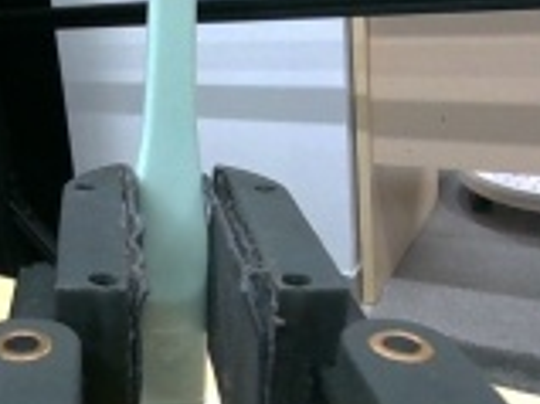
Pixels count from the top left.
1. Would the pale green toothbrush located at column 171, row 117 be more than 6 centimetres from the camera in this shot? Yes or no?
Yes
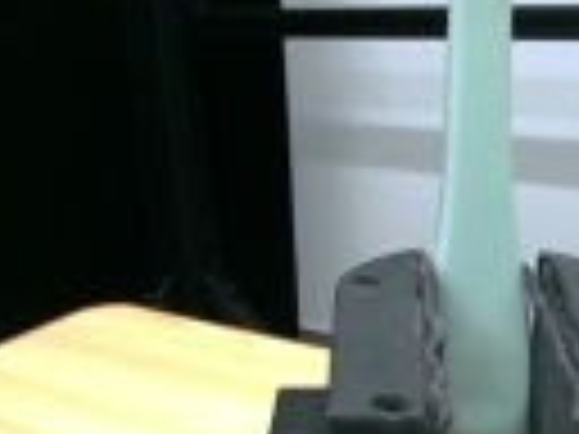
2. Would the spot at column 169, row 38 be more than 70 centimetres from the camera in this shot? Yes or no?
Yes
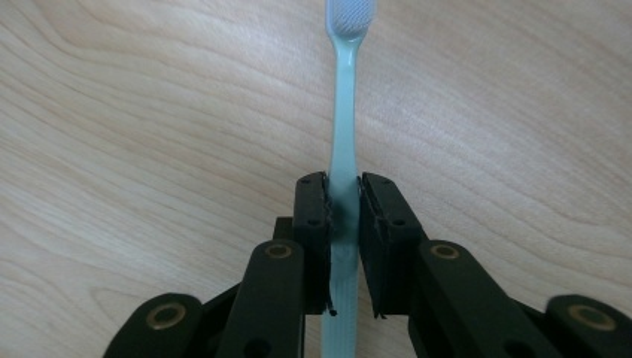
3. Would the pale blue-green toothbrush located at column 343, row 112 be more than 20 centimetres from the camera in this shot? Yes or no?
No
